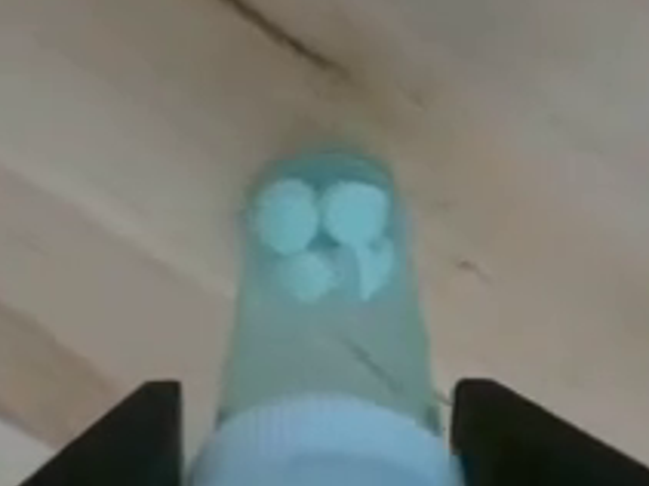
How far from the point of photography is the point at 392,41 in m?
0.134

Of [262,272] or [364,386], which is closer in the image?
[364,386]

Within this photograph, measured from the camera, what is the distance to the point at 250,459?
9.3 cm

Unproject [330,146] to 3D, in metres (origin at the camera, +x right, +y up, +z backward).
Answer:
(0.000, 0.013, -0.142)

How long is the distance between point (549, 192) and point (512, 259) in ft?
0.039

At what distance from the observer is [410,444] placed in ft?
0.310

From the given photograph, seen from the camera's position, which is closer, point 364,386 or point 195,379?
point 364,386

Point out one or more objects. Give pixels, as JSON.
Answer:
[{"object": "tiny clear bottle", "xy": [321, 410]}]

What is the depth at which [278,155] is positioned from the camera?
143 millimetres

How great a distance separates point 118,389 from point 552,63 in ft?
0.282

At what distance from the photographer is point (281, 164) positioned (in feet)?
0.469

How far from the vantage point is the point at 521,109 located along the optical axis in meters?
0.138

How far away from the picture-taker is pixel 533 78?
0.445 ft

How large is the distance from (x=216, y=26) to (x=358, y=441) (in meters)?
0.064

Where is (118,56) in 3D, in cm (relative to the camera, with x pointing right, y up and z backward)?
(-2.8, 2.5, -13.5)

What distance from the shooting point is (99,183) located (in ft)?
0.477

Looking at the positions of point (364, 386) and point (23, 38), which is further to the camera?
point (23, 38)

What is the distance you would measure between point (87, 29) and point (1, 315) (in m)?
0.052
